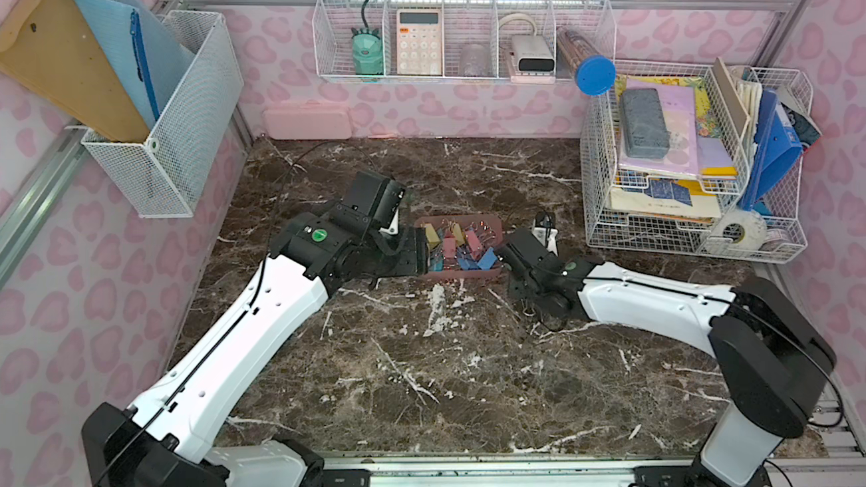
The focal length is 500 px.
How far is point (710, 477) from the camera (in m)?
0.644
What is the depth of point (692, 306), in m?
0.515
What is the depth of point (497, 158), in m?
1.190
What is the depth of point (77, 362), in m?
0.738
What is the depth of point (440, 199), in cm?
111.6
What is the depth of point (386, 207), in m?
0.589
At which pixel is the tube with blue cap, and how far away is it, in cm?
(594, 75), 84.5 cm
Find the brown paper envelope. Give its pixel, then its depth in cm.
(50, 43), 68.0 cm
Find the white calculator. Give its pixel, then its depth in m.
(419, 31), 0.966 m
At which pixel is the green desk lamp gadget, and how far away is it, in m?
(368, 43), 0.920 m
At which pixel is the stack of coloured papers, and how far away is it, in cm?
(696, 148), 90.3 cm
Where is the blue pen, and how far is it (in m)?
(138, 36), 0.662 m
